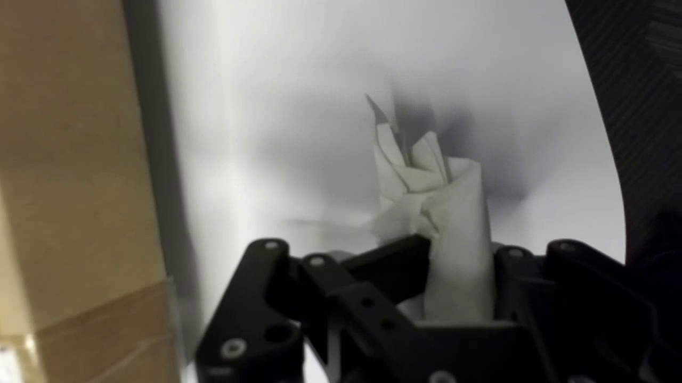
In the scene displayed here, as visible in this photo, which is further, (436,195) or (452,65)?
(452,65)

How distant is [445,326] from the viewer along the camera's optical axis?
0.302 ft

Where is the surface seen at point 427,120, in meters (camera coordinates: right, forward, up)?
(0.037, 0.176, 0.033)

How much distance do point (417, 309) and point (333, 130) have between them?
8.2 cm

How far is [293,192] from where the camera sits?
0.571 ft

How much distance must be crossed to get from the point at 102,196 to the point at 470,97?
0.15 m

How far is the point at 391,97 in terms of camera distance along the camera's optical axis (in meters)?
0.17

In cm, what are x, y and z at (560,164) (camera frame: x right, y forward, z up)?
(10.6, 19.2, 1.4)

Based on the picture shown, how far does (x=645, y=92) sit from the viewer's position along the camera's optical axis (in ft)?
3.10

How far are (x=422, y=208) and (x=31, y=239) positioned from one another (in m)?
0.12

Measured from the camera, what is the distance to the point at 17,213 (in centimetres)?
10.5

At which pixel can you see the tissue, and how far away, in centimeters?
(461,213), 13.4 centimeters

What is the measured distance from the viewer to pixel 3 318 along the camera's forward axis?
0.355 feet

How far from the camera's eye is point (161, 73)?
15.7 centimetres

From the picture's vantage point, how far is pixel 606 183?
198mm

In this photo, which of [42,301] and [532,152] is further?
[532,152]

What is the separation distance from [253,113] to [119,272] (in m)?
0.08
